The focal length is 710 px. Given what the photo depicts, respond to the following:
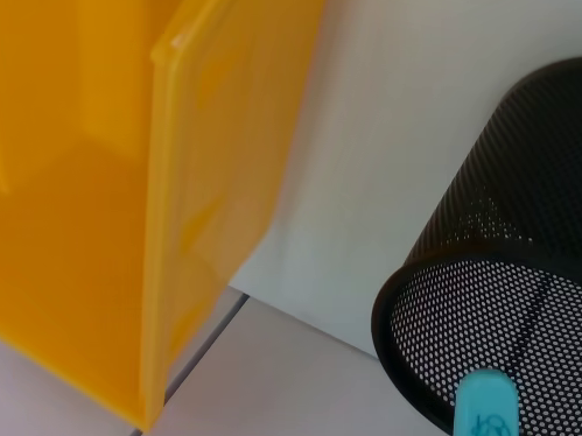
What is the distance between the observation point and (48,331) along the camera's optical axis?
0.298 meters

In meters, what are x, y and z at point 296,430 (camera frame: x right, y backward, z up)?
(0.003, -0.358, -0.108)

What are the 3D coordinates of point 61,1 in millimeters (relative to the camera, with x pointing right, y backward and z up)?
(-98, -311, 92)

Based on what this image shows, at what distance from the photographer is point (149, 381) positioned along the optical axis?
0.262 meters

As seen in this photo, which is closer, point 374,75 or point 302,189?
point 374,75

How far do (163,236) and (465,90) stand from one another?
5.02 inches

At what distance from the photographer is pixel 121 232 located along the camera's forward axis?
34.0cm

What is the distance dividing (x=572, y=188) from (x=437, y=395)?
0.076m

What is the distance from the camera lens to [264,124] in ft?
0.856

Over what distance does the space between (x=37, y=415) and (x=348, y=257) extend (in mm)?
172

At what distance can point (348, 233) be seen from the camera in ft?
1.117

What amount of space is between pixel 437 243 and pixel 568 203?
0.110ft

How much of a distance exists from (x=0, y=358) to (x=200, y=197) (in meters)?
0.208

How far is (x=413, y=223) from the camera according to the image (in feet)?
1.035

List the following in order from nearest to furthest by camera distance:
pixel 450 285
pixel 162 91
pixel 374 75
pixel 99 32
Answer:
pixel 162 91
pixel 450 285
pixel 374 75
pixel 99 32

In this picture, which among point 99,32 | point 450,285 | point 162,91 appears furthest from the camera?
point 99,32

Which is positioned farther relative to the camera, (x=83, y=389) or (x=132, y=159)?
(x=132, y=159)

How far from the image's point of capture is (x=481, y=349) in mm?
229

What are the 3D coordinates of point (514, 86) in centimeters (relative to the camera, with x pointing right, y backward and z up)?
(7.8, -24.8, 4.6)

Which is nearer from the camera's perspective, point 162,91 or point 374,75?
point 162,91

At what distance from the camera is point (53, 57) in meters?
0.325

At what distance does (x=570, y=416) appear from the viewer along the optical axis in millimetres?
208

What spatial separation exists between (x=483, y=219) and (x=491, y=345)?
66 mm
